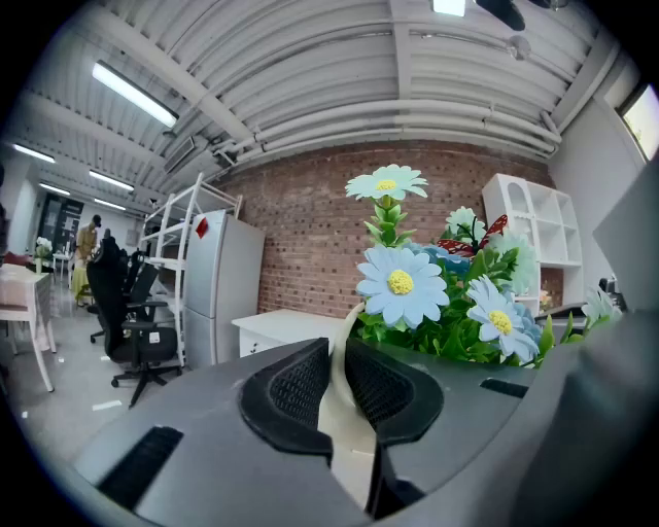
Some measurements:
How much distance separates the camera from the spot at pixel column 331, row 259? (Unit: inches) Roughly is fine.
Estimated at 54 inches.
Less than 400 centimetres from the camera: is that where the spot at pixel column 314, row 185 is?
yes
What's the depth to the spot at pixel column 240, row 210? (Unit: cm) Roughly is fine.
About 180 centimetres.
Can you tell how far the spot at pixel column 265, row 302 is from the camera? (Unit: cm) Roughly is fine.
Estimated at 154 centimetres.
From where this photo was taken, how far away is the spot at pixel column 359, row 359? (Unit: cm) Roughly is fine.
The depth is 9 centimetres.
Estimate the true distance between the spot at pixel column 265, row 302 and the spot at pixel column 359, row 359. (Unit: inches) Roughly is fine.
The distance is about 65 inches.
